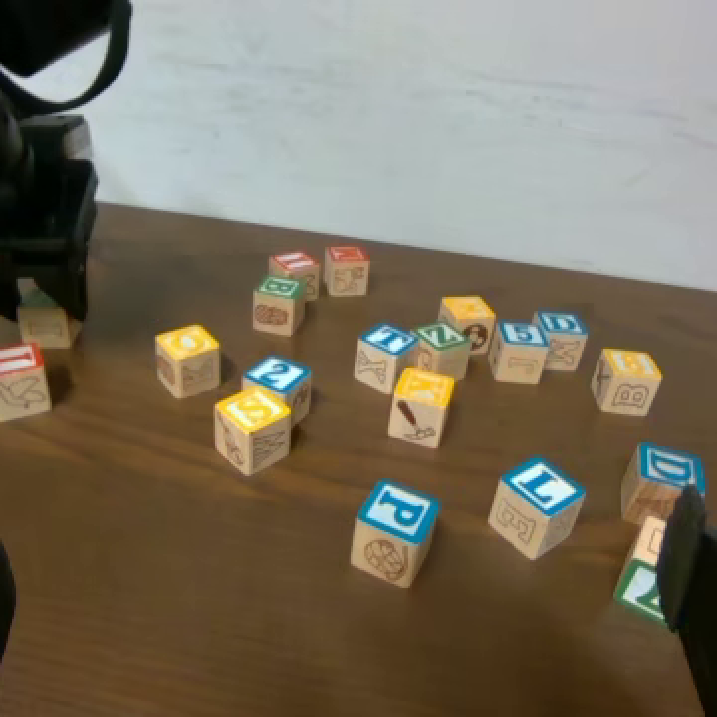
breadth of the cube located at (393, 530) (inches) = 1.3
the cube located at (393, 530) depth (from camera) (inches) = 11.0
